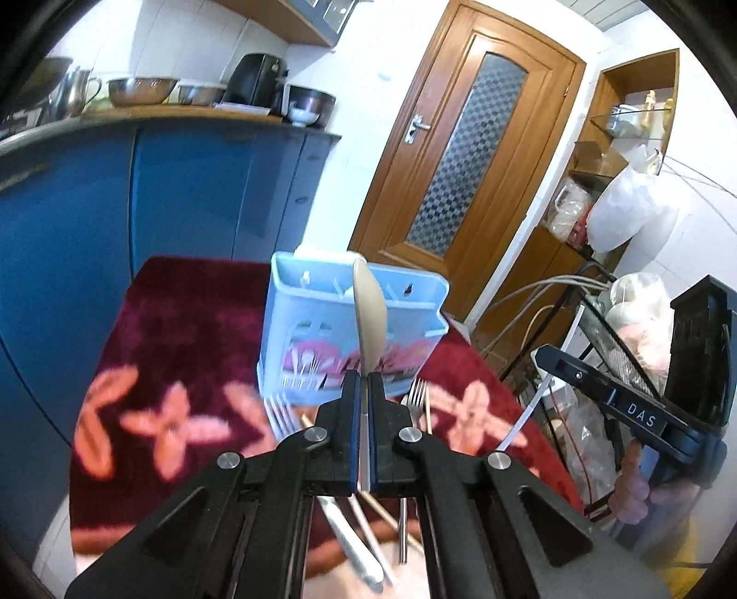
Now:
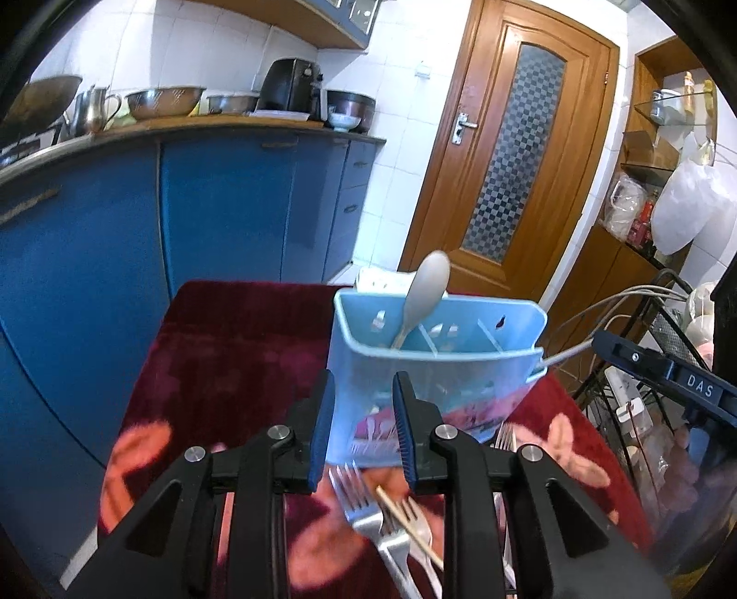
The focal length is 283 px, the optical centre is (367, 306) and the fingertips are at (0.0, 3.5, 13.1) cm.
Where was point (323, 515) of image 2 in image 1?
[259, 438]
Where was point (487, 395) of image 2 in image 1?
[389, 340]
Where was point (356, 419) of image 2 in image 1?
[283, 352]
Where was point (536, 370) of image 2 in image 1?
[436, 326]
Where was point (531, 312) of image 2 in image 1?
[436, 283]
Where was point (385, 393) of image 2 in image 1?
[302, 329]
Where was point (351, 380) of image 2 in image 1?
[279, 318]
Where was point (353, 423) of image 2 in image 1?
[282, 355]
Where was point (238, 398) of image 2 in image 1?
[194, 347]
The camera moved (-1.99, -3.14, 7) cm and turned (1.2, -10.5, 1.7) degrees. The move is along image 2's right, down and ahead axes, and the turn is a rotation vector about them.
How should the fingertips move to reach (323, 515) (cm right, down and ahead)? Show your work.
Match in image 1: (259, 438)
Lens distortion: too large to triangulate
Estimated depth ≈ 17.4 cm
Right of the camera ≈ -3.4 cm
Down from the camera ≈ 16.2 cm
From the fingertips = (right, down, depth) − fingertips = (-3.4, 16.2, 17.4) − (0.0, 3.5, 13.1) = (-3.4, 12.7, 4.3) cm
Between the fingers? no
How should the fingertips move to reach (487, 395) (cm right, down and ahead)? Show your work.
Match in image 1: (389, 340)
Lens distortion: too large to triangulate
Estimated depth ≈ 19.5 cm
Right of the camera ≈ 9.2 cm
Down from the camera ≈ 6.8 cm
From the fingertips = (right, down, depth) − fingertips = (9.2, 6.8, 19.5) − (0.0, 3.5, 13.1) = (9.2, 3.3, 6.4) cm
Between the fingers? no
